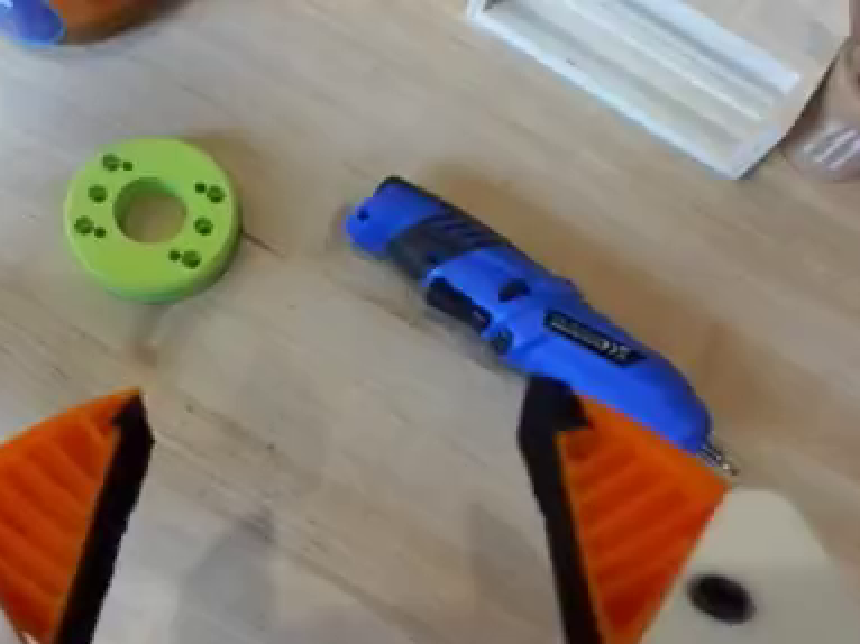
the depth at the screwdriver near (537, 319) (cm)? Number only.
40.3

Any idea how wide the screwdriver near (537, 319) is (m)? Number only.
0.051

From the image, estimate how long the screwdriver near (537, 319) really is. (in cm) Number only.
22.9

